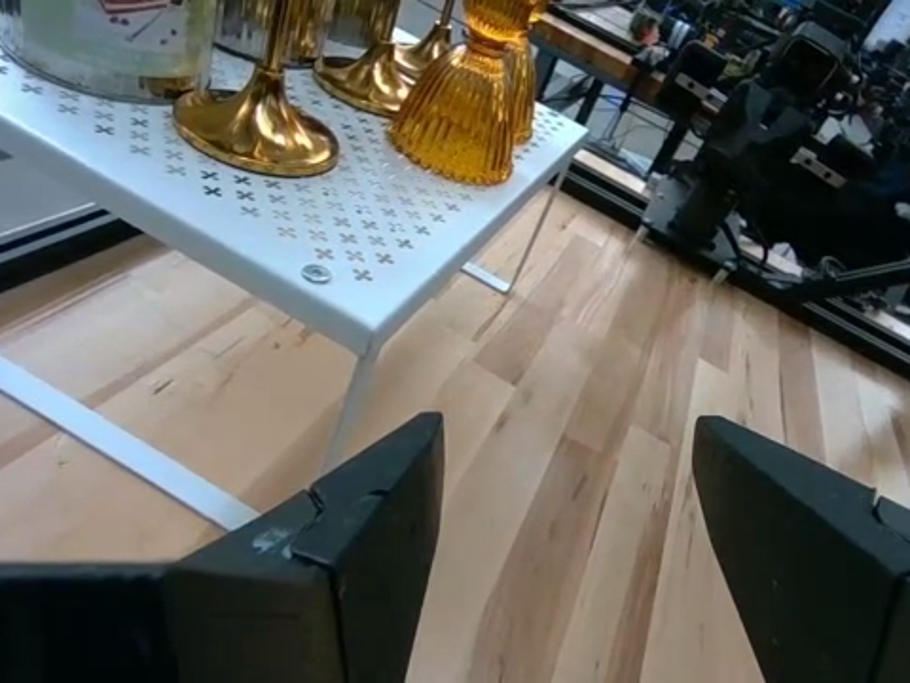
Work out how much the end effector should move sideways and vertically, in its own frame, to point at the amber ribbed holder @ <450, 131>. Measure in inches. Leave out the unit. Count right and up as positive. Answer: -1.7, 2.1
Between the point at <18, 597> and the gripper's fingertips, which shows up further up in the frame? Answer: the gripper's fingertips
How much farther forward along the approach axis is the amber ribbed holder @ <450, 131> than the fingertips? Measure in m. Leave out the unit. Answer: 0.223
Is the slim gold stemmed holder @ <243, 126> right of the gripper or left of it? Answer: left
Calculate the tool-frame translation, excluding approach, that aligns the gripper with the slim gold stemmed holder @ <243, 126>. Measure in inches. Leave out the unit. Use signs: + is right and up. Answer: -4.8, 2.2
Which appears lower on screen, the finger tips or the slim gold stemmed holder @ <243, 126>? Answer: the finger tips
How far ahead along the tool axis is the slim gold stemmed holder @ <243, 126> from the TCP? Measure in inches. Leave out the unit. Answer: 6.7
